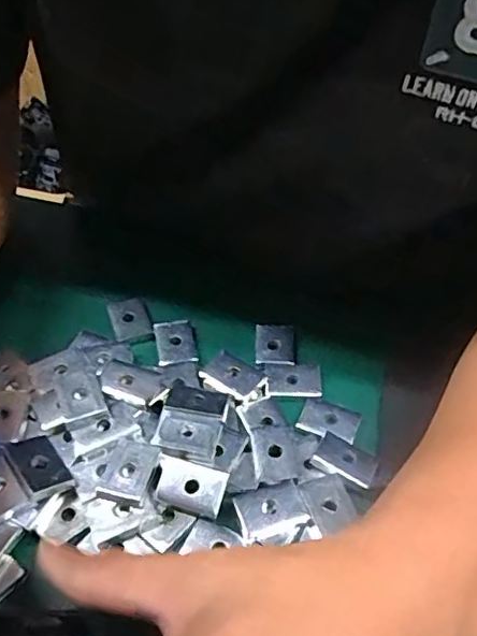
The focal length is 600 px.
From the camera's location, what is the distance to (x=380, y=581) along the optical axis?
0.571 feet

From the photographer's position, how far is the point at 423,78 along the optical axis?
197 mm

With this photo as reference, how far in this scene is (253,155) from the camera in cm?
26.3

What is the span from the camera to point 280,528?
241mm

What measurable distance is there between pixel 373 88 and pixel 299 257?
120mm

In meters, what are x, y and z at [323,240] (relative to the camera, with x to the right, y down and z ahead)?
(0.042, -0.038, 0.301)

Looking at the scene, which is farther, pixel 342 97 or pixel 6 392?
pixel 6 392

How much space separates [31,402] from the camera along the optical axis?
0.273 m

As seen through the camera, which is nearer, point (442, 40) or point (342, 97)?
point (442, 40)

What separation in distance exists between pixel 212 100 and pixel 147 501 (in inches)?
6.37

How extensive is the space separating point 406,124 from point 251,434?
0.466 ft

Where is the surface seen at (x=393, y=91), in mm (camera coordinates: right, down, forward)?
(51, -74, 206)

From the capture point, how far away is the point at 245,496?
247mm

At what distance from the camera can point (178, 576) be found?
0.614ft

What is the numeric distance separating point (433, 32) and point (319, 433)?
166 millimetres

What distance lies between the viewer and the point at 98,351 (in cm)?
30.1

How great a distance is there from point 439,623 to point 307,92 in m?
0.181

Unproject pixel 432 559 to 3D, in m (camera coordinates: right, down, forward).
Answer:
(0.060, 0.075, 0.179)

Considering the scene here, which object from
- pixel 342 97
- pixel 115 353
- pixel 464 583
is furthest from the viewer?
pixel 115 353

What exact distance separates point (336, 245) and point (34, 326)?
0.162 meters

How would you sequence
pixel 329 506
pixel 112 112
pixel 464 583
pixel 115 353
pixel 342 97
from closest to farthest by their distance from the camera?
pixel 464 583
pixel 342 97
pixel 329 506
pixel 112 112
pixel 115 353

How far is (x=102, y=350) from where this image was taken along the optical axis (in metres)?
0.303

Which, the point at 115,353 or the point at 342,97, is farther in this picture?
the point at 115,353
